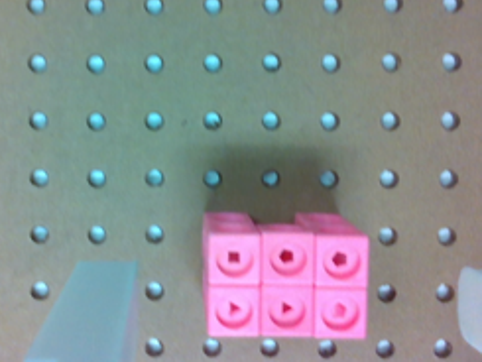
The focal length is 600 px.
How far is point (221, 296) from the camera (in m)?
0.226
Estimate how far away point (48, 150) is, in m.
0.262
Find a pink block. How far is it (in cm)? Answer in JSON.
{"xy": [341, 317], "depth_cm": 22.5}
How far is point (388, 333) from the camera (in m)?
0.266
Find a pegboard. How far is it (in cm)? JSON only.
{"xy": [309, 16], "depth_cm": 25.7}
